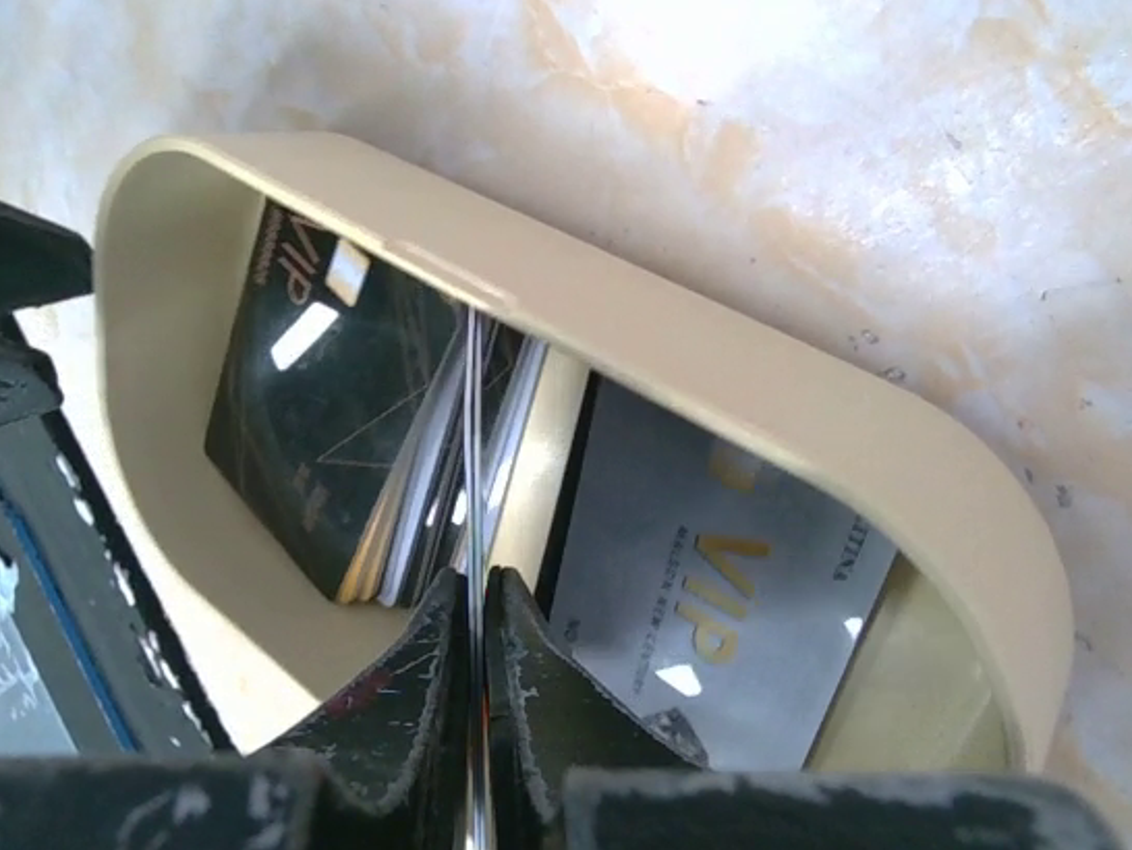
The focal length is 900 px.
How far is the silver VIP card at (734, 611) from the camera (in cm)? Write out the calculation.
Real span ≈ 5.3 cm
Opposite edges: (569, 529), (846, 667)
Apparent span = sqrt((846 - 569)^2 + (667 - 529)^2) = 309 px
Depth = focal length * real span / apparent span = 900 * 5.3 / 309 = 15.4 cm
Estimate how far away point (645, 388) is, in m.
0.109
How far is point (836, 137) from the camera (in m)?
0.129
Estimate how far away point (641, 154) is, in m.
0.149
